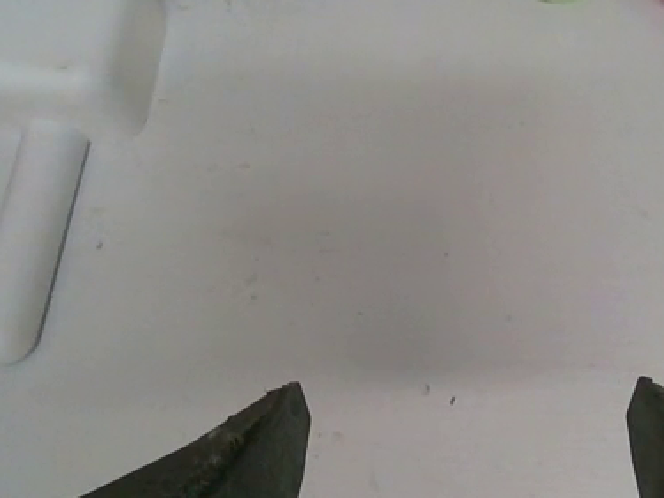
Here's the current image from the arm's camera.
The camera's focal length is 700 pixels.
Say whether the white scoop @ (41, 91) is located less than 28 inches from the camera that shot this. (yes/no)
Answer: Yes
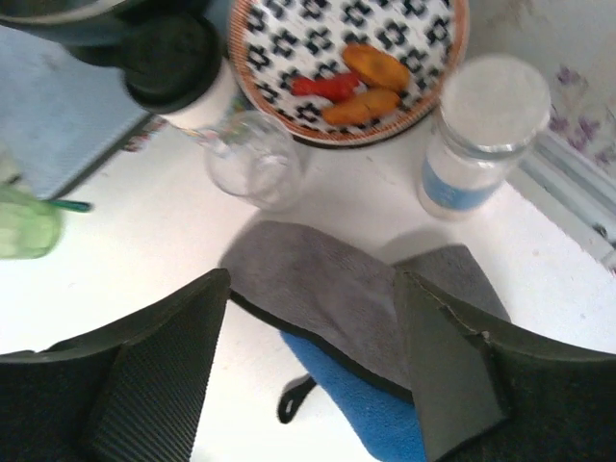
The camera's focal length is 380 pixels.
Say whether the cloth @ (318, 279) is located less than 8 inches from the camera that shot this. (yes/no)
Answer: No
